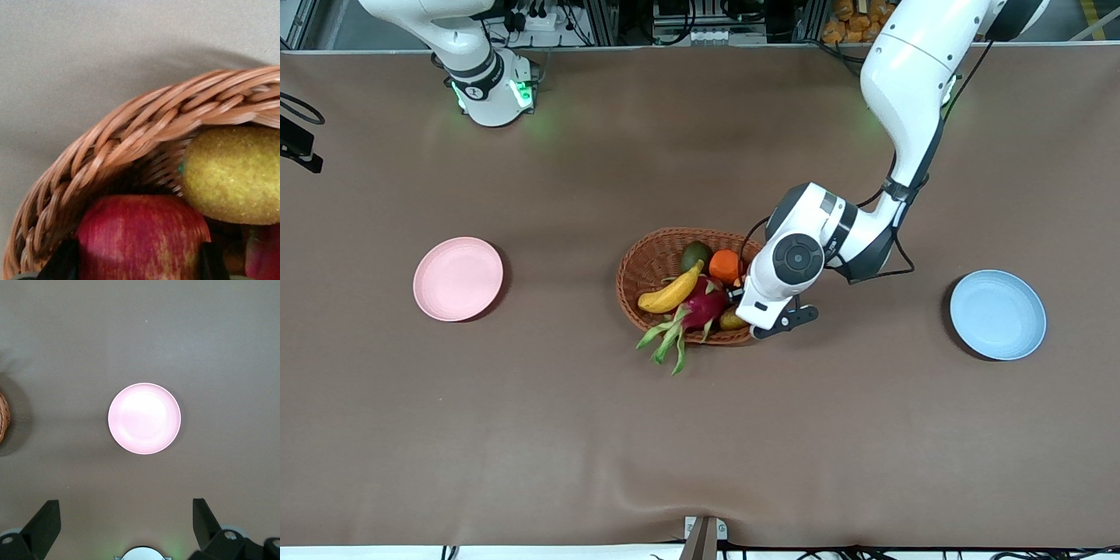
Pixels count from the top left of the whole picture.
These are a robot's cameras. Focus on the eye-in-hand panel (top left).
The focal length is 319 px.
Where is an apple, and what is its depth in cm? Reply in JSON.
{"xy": [140, 255], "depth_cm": 13.6}
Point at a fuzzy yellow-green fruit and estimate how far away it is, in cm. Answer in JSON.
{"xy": [253, 174], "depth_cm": 13.0}
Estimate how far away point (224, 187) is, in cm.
13.3
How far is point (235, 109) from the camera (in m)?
0.13
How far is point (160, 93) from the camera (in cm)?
12.3
